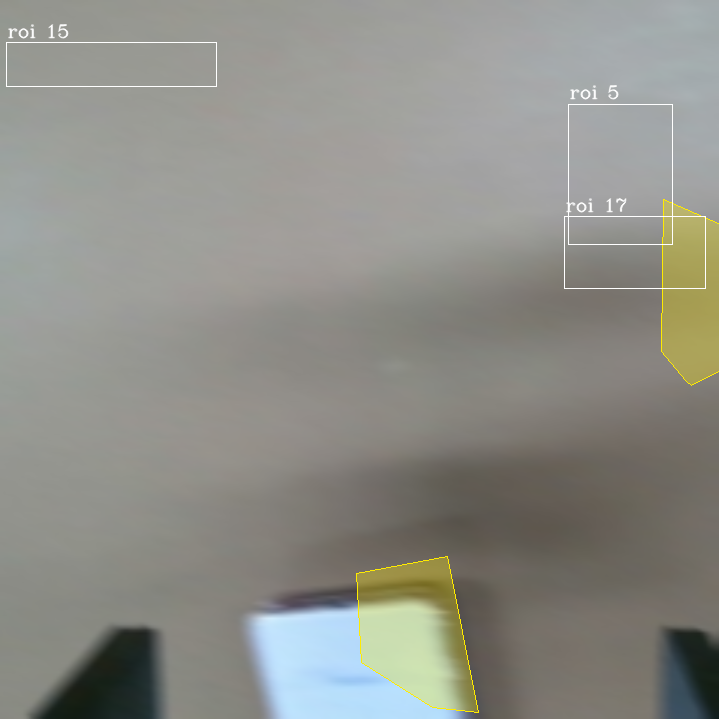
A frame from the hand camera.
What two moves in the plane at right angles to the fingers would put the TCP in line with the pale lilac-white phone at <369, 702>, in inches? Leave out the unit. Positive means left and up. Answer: [1.0, -3.5]
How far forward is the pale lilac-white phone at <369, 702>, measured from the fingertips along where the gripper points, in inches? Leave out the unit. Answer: 5.6
